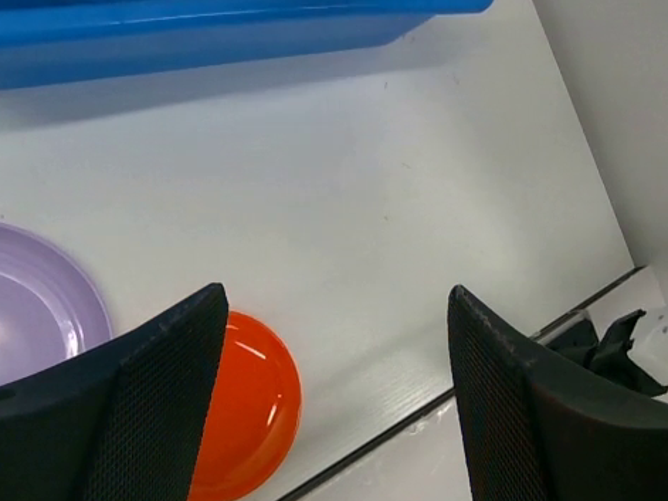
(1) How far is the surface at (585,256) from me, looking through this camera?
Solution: It's about 76.6 centimetres away.
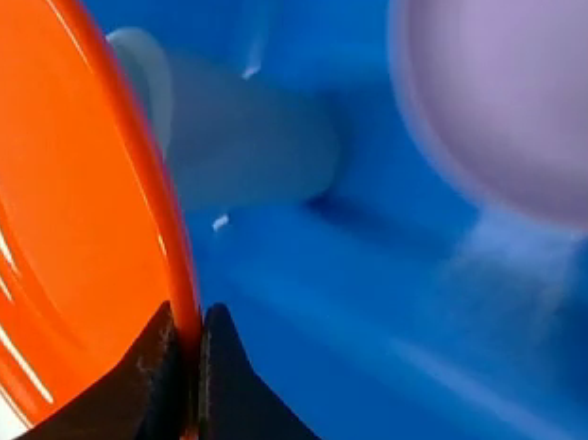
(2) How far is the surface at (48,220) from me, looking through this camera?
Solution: It's about 18.8 centimetres away.
